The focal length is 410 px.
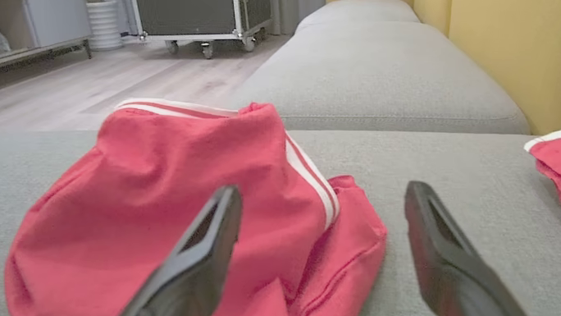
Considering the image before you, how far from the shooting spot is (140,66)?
272.6cm

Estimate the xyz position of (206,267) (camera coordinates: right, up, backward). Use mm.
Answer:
(-15, -23, -85)

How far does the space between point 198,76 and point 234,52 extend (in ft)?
2.105

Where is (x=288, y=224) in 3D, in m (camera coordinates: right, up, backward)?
(0.005, -0.037, -0.227)

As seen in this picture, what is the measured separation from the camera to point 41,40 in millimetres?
2645

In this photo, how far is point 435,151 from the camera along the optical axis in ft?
1.358

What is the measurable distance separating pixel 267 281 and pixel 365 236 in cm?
6.3

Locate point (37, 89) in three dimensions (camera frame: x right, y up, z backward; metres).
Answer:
(-1.353, 0.379, -2.373)

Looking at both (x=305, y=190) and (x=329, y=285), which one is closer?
(x=329, y=285)

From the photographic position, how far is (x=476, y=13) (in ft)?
3.764

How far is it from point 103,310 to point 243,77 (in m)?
2.227

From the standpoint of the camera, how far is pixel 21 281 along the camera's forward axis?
8.35 inches

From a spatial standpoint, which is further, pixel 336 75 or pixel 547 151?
pixel 336 75

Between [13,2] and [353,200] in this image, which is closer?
[353,200]

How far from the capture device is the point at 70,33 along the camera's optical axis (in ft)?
9.385

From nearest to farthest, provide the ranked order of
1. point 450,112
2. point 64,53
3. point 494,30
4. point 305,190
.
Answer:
1. point 305,190
2. point 450,112
3. point 494,30
4. point 64,53

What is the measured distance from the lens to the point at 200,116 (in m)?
0.236

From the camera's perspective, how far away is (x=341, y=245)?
0.739ft

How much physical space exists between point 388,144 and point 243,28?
249.6 cm

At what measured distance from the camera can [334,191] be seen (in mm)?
251

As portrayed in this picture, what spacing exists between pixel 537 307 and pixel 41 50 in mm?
3019

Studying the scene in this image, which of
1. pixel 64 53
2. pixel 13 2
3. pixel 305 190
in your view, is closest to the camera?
pixel 305 190

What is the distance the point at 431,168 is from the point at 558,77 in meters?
0.409
